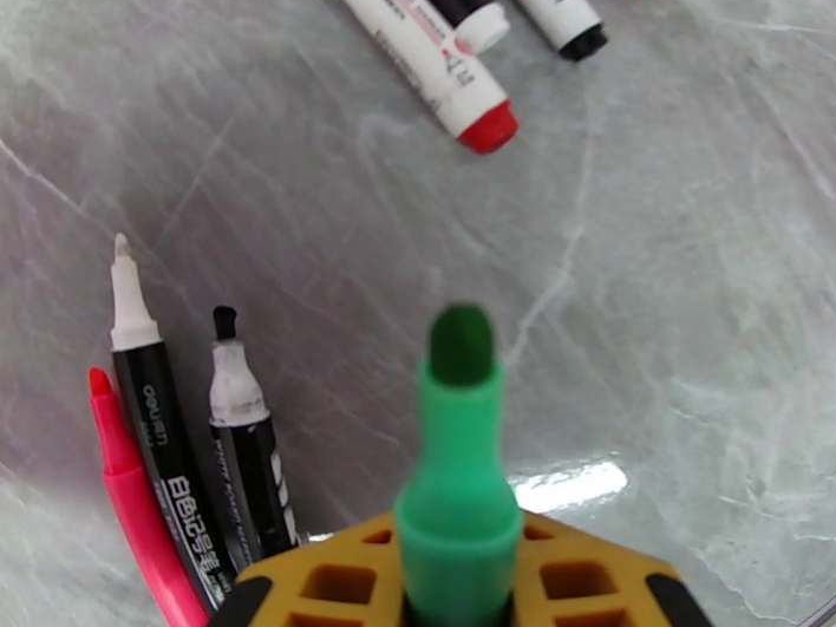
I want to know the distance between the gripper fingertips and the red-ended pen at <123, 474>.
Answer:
~3.4 in
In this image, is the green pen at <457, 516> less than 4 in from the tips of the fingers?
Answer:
yes
